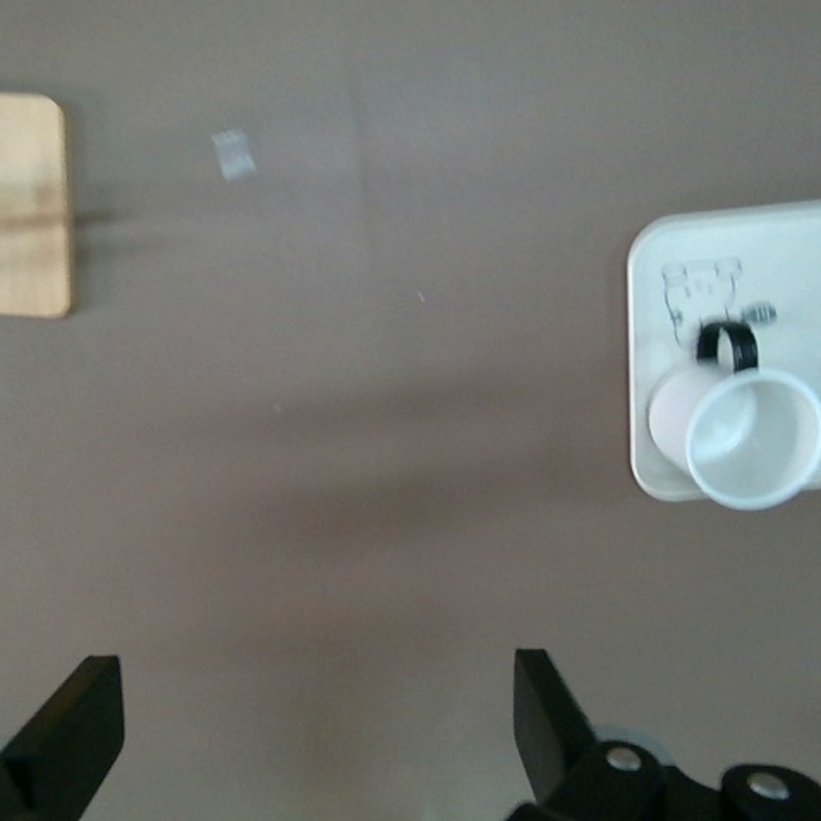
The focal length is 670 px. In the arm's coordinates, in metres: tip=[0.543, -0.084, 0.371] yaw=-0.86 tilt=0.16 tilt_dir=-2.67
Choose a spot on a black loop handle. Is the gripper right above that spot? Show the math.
Black loop handle: at (742, 340)
Spot straight below the gripper: (369, 379)
Error right in the image ≈ 0.253 m
Error up in the image ≈ 0.037 m
Image right, in the arm's axes = (cos(yaw), sin(yaw)) = (cos(-0.86), sin(-0.86)) = (0.652, -0.758)
Image up, in the arm's axes = (-sin(yaw), cos(yaw)) = (0.758, 0.652)
Move = error right * image right + error up * image up = 0.253 * (0.652, -0.758) + 0.037 * (0.758, 0.652) = (0.193, -0.168) m
New position = tip + move = (0.543, -0.084) + (0.193, -0.168) = (0.736, -0.252) m
Length of the move = sqrt(0.193^2 + (-0.168)^2) = 0.256 m
Lined up (within 0.02 m)? 0.256 >= 0.02, so no
